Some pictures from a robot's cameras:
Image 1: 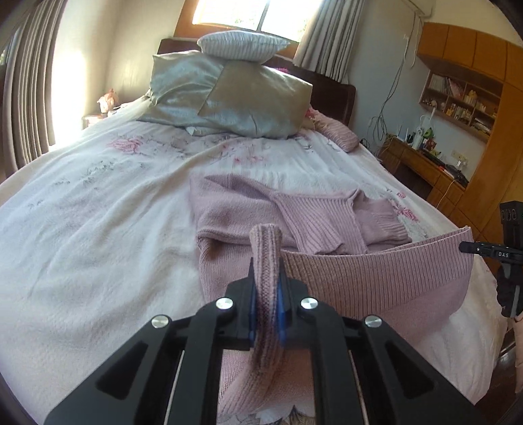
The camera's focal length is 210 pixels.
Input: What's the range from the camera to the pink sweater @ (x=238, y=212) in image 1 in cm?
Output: roughly 32.2cm
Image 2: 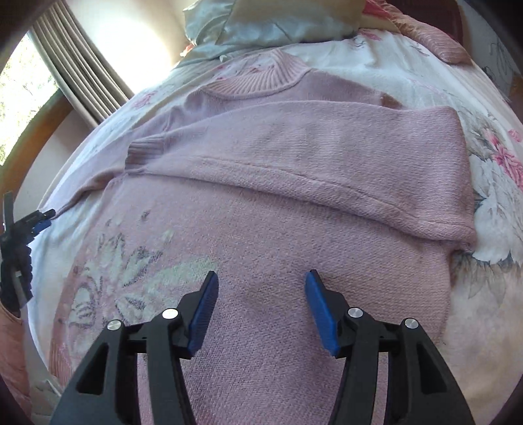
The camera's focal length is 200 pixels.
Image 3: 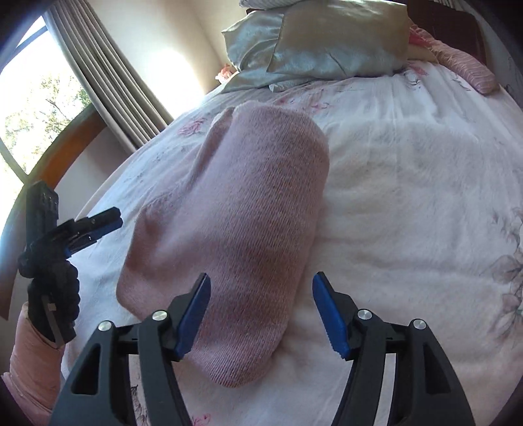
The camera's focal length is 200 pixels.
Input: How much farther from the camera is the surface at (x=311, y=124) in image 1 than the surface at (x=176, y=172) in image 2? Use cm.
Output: 84.8cm
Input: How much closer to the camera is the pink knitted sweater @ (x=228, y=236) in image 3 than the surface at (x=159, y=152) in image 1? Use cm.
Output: 33.5cm
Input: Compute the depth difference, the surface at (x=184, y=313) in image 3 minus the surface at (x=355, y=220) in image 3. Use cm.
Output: roughly -10.0cm
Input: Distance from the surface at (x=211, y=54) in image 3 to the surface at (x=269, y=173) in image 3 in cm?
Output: roughly 202.8cm
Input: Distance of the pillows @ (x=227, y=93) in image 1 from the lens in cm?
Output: roughly 68.3cm
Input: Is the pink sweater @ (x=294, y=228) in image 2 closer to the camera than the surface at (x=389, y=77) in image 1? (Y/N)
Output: Y
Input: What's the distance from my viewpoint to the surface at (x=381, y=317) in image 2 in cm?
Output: roughly 9.5cm
